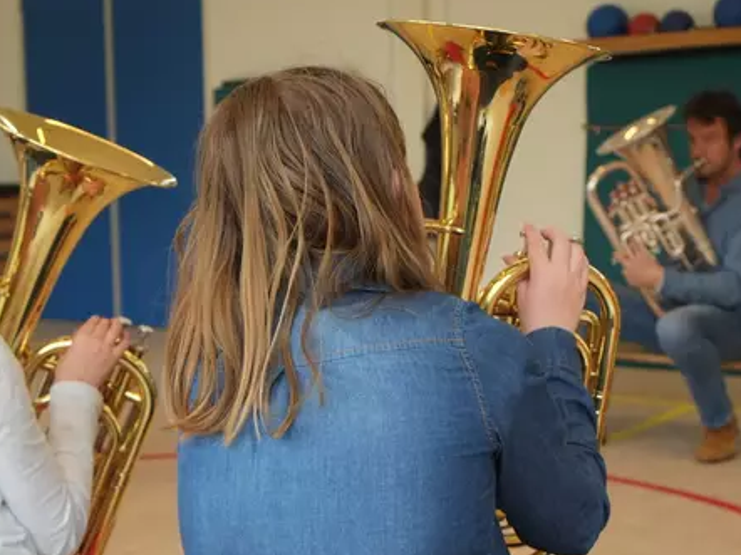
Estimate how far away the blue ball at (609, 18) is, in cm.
579.3
